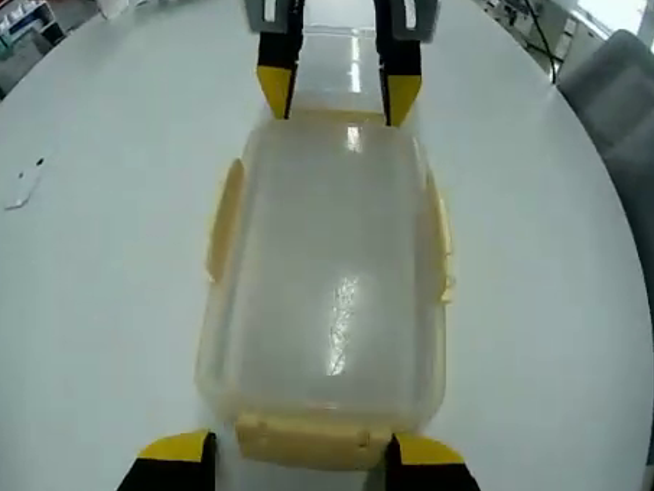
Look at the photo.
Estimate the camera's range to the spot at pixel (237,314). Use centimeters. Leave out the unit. 13.5
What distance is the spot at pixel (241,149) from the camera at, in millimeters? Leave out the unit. 185
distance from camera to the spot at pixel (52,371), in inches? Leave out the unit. 4.5
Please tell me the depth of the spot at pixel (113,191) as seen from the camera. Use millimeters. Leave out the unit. 175
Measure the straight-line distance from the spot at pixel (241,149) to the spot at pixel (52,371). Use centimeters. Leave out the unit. 18.6
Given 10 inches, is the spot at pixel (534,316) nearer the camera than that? Yes
